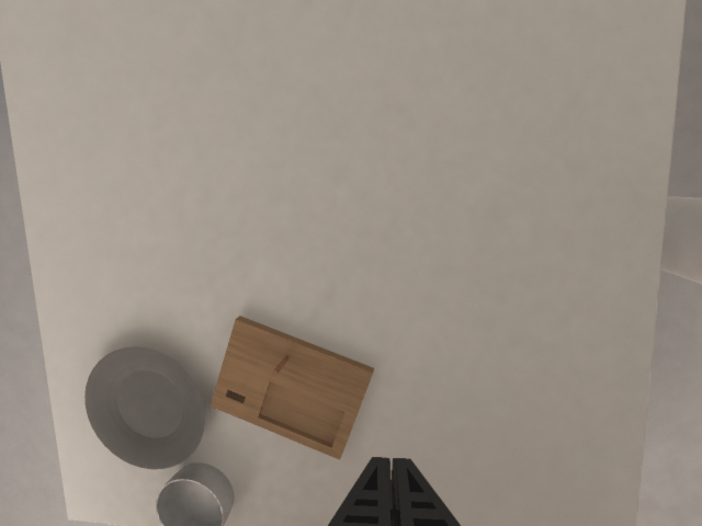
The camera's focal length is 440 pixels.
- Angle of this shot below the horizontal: 76°
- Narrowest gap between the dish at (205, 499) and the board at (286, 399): 3.1 in
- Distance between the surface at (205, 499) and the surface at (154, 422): 4.4 in
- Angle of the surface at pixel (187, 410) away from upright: 67°
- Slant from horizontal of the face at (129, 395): 0°
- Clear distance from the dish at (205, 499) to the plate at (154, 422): 0.4 in
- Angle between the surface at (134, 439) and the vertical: 64°
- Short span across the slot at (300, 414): 1.8 in
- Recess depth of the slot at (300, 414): 0.3 in
